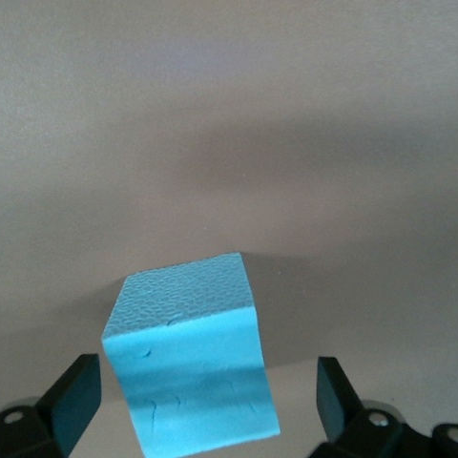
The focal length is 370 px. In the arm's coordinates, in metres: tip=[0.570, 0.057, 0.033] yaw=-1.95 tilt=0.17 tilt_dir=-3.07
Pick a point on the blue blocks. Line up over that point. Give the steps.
Blue blocks: pixel (188, 367)
Where the gripper would land: (211, 364)
Offset right in the picture ≈ -0.009 m
Offset up in the picture ≈ 0.012 m
Picture right, in the arm's axes = (cos(yaw), sin(yaw)) = (cos(-1.95), sin(-1.95)) = (-0.370, -0.929)
Picture up, in the arm's axes = (-sin(yaw), cos(yaw)) = (0.929, -0.370)
Move = offset right × picture right + offset up × picture up = -0.009 × (-0.370, -0.929) + 0.012 × (0.929, -0.370) = (0.014, 0.004) m
Goal = tip + move = (0.570, 0.057) + (0.014, 0.004) = (0.584, 0.061) m
Distance to move = √(0.014² + 0.004²) = 0.015 m
Lined up already (within 0.02 m)? 0.015 < 0.02, so yes
